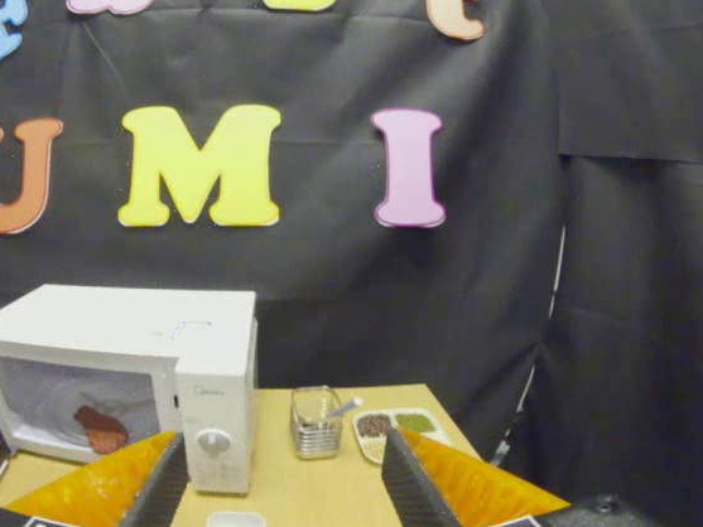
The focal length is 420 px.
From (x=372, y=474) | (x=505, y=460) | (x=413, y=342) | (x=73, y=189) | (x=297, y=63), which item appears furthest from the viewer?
(x=505, y=460)

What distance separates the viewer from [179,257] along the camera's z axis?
826 mm

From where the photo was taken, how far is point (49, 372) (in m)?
0.457

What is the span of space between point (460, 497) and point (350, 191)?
2.713 ft

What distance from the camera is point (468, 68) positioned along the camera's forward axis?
886 mm

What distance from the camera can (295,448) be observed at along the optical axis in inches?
23.10

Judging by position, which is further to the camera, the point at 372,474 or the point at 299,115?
the point at 299,115

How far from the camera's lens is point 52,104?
672 millimetres

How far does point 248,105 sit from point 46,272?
639 mm

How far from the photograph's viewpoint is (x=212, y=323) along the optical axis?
20.79 inches

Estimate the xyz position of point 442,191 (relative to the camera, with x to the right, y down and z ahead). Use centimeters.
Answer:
(21.7, -19.1, 92.1)

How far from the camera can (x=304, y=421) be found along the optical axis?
0.596 m

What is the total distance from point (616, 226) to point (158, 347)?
0.969 m

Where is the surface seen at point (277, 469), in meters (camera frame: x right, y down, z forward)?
(-0.100, 0.357, 0.538)

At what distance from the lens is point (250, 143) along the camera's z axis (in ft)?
2.737

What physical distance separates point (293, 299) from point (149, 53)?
2.406 feet

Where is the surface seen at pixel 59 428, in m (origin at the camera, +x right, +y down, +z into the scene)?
(-0.436, 0.291, 0.454)

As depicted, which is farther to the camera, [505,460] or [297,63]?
[505,460]

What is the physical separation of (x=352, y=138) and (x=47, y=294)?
0.722 m

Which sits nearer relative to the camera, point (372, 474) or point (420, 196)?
point (372, 474)

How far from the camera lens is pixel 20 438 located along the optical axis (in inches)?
15.87

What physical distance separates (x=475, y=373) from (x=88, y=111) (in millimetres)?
1210

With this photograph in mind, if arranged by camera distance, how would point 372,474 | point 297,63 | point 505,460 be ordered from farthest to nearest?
point 505,460
point 297,63
point 372,474
